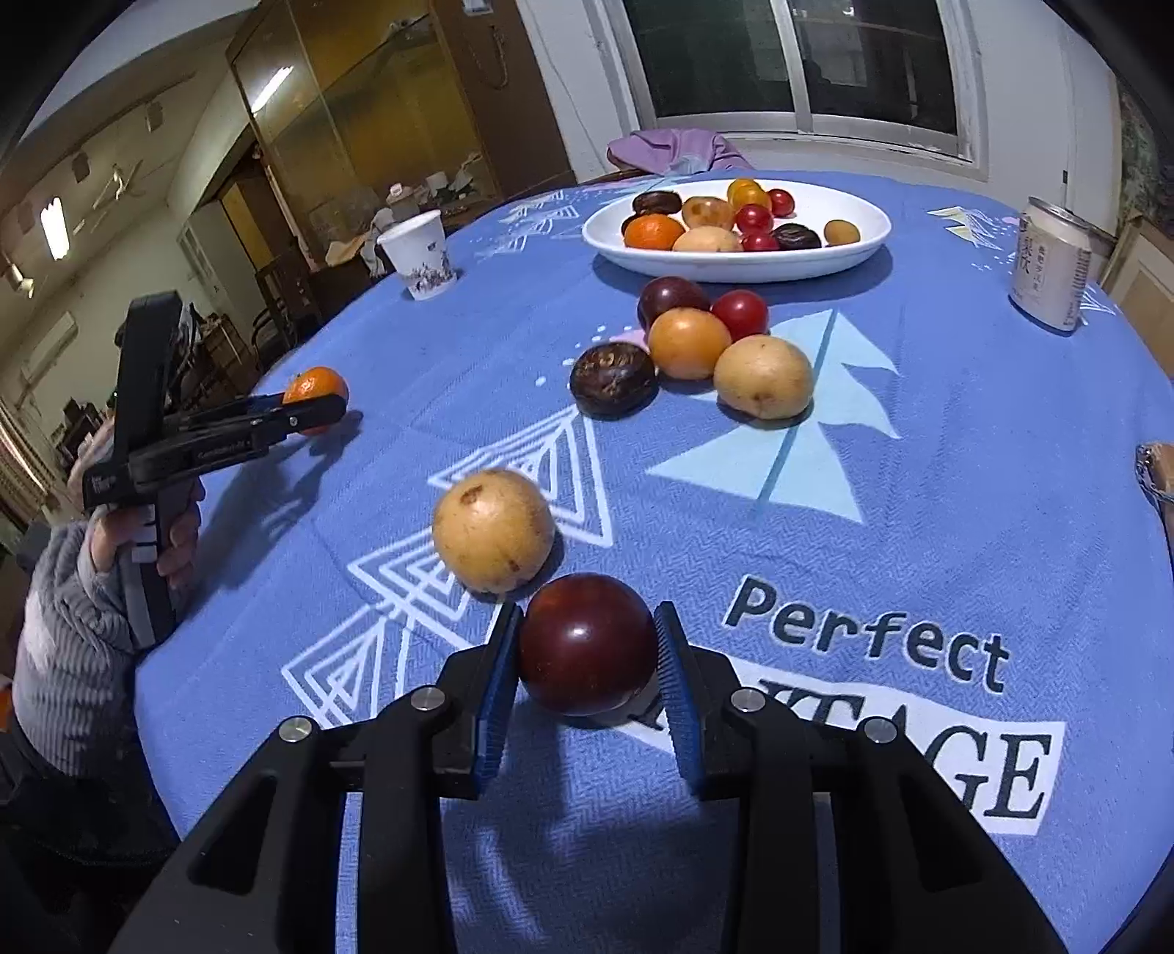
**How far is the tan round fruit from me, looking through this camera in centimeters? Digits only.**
14.5

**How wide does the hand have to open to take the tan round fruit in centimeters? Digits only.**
4.3

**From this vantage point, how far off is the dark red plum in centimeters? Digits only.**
10.4

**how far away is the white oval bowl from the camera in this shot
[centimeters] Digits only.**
23.5

